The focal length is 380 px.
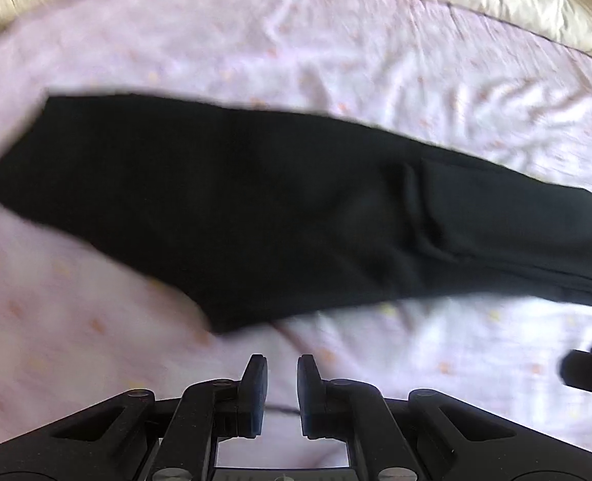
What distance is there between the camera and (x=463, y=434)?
0.244ft

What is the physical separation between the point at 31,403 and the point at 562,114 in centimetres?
67.2

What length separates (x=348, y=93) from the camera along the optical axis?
14.97 inches

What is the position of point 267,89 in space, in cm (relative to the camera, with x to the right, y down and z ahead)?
(-2.8, -15.9, 37.9)

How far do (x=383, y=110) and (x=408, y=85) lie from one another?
0.065 meters

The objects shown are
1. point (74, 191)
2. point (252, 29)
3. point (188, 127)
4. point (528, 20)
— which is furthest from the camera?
point (528, 20)

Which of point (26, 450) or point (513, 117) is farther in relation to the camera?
point (513, 117)

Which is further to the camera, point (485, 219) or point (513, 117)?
point (513, 117)

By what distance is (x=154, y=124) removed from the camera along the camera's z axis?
1.107 ft

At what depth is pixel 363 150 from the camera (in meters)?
0.326

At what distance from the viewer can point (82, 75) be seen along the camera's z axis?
40.4 cm

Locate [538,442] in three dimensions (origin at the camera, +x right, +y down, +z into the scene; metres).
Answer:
(0.052, 0.041, 0.060)

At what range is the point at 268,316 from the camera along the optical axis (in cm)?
25.9

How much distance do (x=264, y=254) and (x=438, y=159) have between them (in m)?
0.184

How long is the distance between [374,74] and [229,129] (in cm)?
18.9

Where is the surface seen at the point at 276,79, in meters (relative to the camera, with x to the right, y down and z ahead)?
(-0.020, -0.176, 0.389)

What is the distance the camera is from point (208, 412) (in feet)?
0.264

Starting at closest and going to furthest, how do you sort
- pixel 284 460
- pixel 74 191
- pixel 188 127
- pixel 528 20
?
1. pixel 284 460
2. pixel 74 191
3. pixel 188 127
4. pixel 528 20

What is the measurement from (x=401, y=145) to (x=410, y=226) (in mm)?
89

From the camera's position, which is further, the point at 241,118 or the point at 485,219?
the point at 241,118

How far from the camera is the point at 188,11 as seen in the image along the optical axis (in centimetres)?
49.4

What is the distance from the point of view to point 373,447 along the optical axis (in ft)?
0.218

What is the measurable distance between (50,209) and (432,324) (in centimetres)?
33.0
